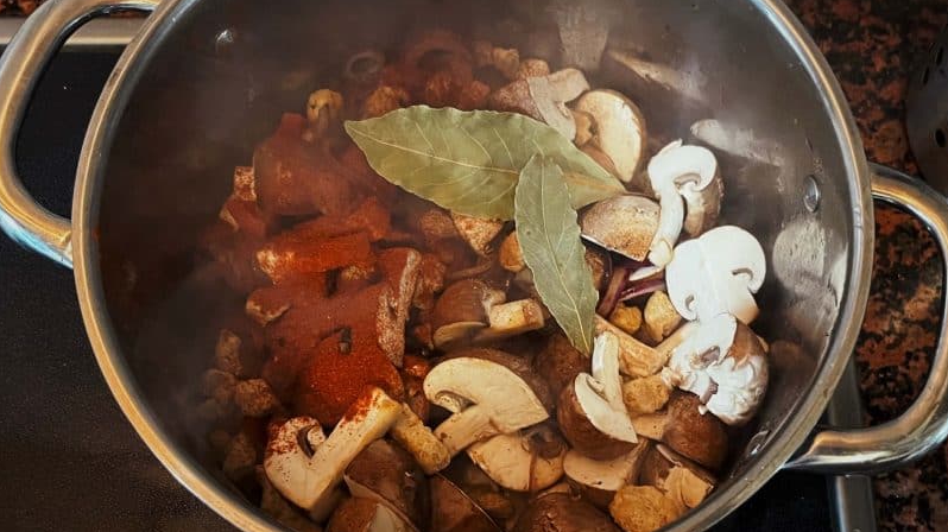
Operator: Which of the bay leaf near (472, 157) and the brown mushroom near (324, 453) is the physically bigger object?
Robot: The bay leaf, by longest dimension.
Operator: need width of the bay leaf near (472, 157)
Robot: About 1.6 in across.
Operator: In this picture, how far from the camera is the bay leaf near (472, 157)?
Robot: I'd say 19.5 in.
